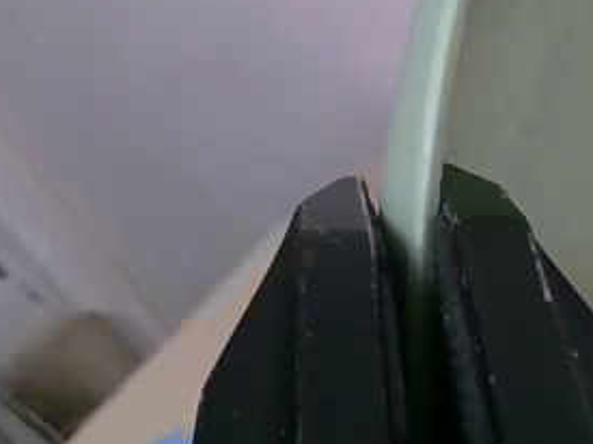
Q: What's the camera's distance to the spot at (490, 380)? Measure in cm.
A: Roughly 6.5 cm
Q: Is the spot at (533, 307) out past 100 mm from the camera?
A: No
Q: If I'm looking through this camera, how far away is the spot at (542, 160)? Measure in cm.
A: Roughly 12.2 cm
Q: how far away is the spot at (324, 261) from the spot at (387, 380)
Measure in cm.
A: Roughly 1.2 cm
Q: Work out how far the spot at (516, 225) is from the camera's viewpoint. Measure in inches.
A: Roughly 3.0 in
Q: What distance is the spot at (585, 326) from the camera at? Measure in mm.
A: Roughly 69 mm
